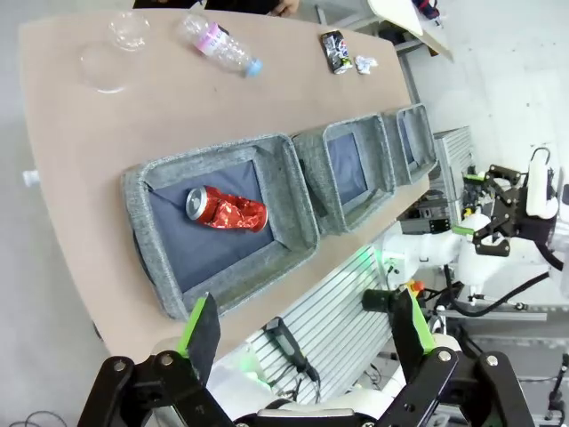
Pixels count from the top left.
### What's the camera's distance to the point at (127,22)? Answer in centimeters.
Estimated at 39.9 cm.

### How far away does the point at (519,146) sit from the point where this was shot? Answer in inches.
I'd say 112.4 in.

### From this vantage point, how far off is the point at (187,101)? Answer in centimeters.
I'd say 48.2 cm.

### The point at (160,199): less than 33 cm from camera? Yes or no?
No.

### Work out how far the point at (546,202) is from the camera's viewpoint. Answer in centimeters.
The depth is 31.9 cm.

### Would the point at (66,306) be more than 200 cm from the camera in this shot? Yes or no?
No.

